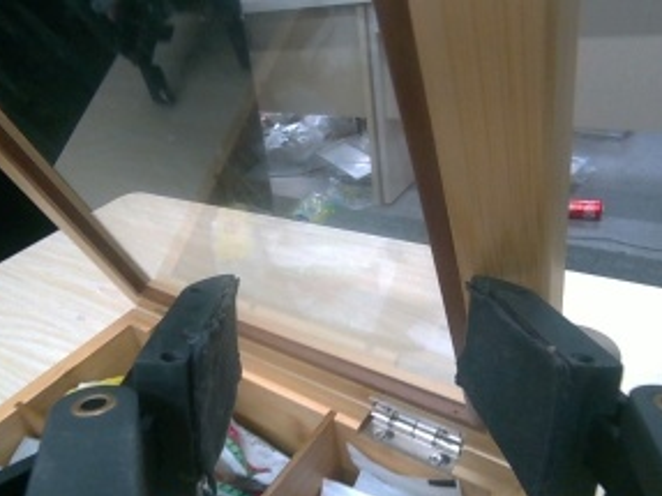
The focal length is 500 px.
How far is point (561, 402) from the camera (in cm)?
7.0
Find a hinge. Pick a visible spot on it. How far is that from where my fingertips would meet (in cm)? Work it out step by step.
Where the fingertips would meet: pixel (345, 306), depth ≈ 11.2 cm
Hinge: pixel (409, 432), depth ≈ 19.4 cm
Forward = object depth - fingertip depth = 19.4 - 11.2 = 8.2 cm
Right of the fingertips ≈ 3.1 cm
Down from the fingertips ≈ 5.4 cm
Distance = sqrt(forward^2 + right^2 + down^2) = sqrt(8.2^2 + 3.1^2 + 5.4^2) = 10.3 cm
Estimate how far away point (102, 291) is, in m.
0.456
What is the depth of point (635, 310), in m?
0.331
